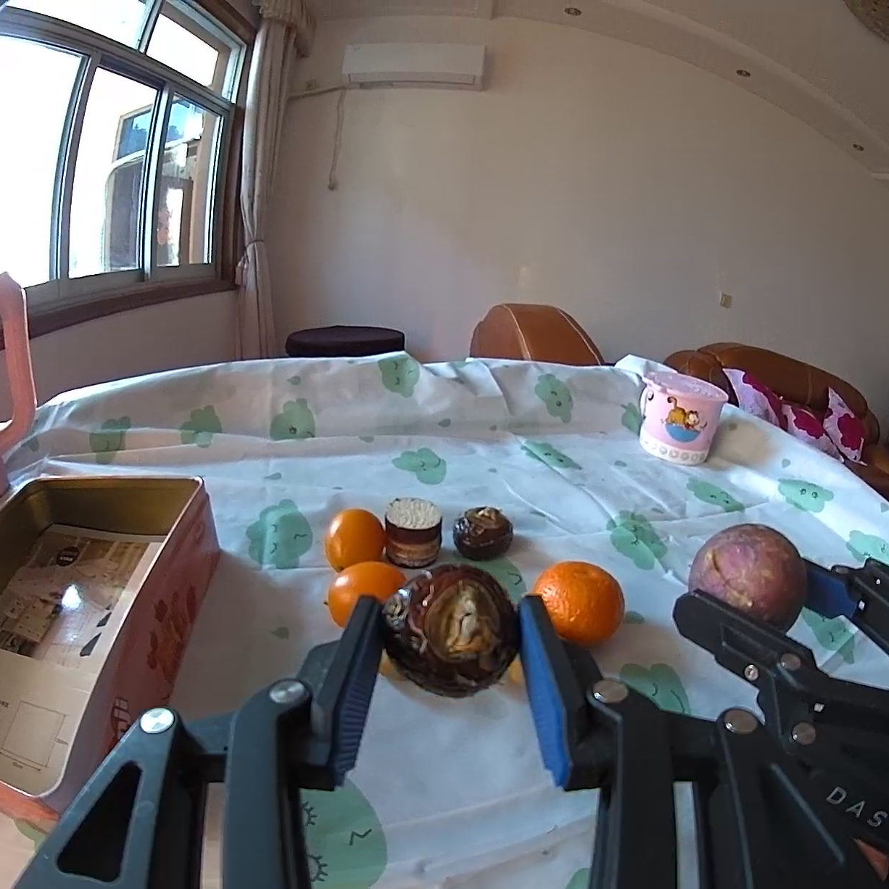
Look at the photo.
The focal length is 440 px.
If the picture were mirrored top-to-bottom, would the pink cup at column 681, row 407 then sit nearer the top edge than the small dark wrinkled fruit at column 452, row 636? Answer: no
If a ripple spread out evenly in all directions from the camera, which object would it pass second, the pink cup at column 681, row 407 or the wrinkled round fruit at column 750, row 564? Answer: the pink cup
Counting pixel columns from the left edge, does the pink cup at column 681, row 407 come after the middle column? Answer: yes
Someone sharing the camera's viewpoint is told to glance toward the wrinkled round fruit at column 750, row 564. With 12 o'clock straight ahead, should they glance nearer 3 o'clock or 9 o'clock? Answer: 3 o'clock
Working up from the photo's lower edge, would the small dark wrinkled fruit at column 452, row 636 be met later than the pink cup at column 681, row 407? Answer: no
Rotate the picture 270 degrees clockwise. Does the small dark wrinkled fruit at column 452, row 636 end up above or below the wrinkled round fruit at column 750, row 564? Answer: below
